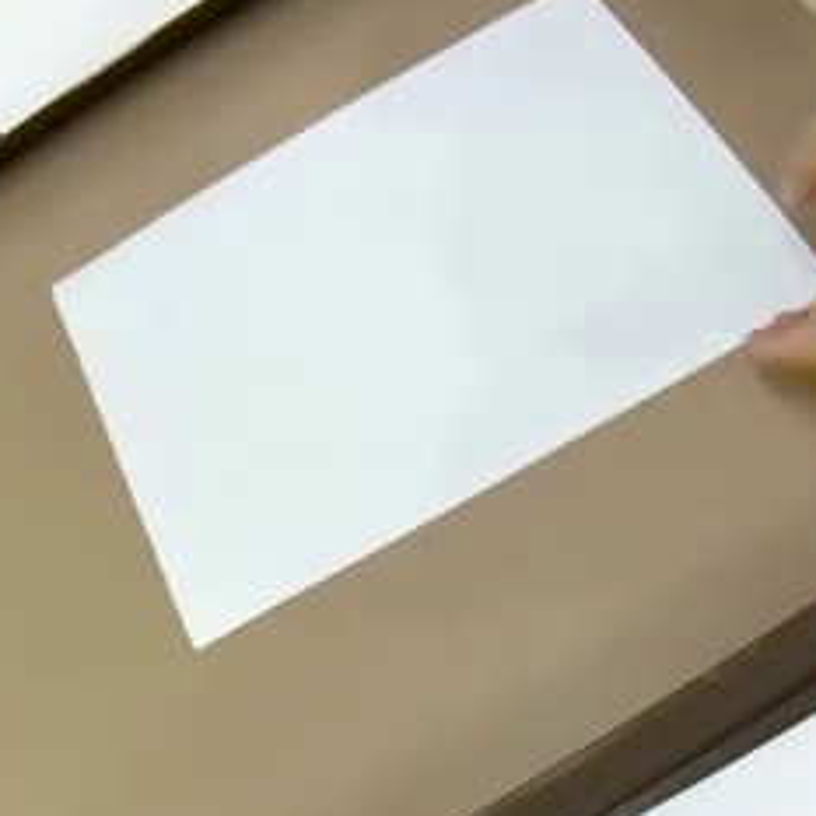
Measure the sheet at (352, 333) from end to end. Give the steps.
True size ≈ 29.5 cm
Edge pixels: (123, 464), (711, 130)
Size in the image = √((711 − 123)² + (464 − 130)²) = 676 px
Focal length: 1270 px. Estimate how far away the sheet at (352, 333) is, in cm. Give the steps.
Depth = focal length × true size / size in the image = 1270 × 29.5 / 676 = 55.4 cm
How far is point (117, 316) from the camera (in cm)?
57.8
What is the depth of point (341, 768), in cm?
47.2
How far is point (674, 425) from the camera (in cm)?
47.0
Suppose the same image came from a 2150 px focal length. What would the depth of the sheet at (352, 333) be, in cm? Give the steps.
Depth = focal length × true size / size in the image = 2150 × 29.5 / 676 = 93.8 cm
